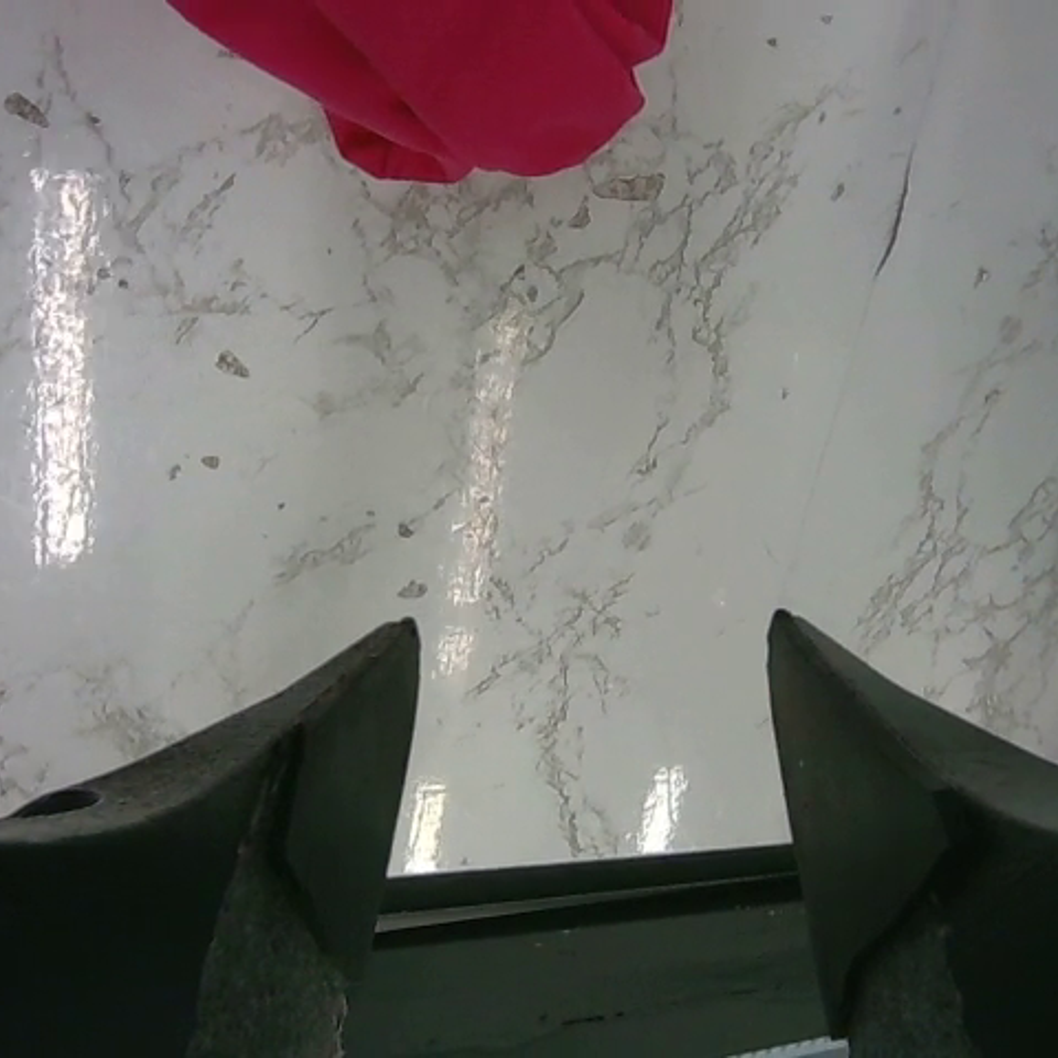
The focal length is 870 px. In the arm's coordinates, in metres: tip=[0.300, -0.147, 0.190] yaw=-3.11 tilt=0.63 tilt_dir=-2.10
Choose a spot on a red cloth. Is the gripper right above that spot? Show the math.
Red cloth: pixel (437, 89)
Going straight down, the gripper lands at: (412, 421)
Error right in the picture ≈ 0.005 m
Error up in the picture ≈ 0.100 m
Picture right, in the arm's axes = (cos(yaw), sin(yaw)) = (cos(-3.11), sin(-3.11)) = (-1.000, -0.032)
Picture up, in the arm's axes = (-sin(yaw), cos(yaw)) = (0.032, -1.000)
Move = error right × picture right + error up × picture up = 0.005 × (-1.000, -0.032) + 0.100 × (0.032, -1.000) = (-0.002, -0.100) m
New position = tip + move = (0.300, -0.147) + (-0.002, -0.100) = (0.298, -0.247) m
Distance to move = √((-0.002)² + (-0.100)²) = 0.100 m
Lined up (within 0.02 m)? 0.100 ≥ 0.02, so no
